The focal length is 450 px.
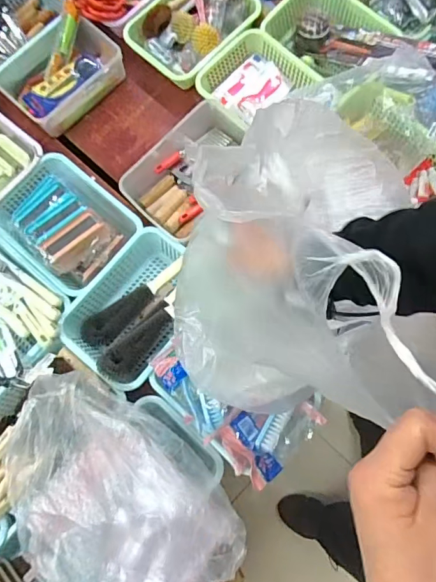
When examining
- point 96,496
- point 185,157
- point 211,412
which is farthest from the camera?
point 185,157

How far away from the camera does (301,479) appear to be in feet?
4.358

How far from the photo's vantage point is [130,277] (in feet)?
3.400

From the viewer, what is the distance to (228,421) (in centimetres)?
83.5

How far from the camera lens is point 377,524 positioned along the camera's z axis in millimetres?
259

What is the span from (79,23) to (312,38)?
1.924ft

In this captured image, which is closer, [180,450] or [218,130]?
[180,450]

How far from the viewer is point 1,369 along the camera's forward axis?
95.4 cm

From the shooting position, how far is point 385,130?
99.7 centimetres

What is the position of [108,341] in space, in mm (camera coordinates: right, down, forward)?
(-243, 115, 1029)

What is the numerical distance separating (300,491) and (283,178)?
114.3 cm

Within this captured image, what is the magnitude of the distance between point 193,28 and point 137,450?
1017 mm

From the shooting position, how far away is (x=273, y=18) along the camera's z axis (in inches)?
43.65

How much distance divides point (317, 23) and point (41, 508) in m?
1.197

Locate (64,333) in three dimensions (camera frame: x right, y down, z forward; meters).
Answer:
(-0.318, 0.088, 0.966)

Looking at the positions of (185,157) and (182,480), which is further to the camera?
(185,157)

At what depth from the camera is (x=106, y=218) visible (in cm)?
110.5

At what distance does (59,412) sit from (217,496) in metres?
0.330

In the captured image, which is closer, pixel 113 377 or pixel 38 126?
pixel 113 377

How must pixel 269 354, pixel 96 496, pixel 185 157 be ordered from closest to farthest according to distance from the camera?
pixel 269 354, pixel 96 496, pixel 185 157

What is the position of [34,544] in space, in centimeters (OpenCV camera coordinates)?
(-31.7, 44.0, 79.8)

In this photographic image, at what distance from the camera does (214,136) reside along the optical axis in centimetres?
113.1

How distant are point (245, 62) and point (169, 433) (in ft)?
2.953
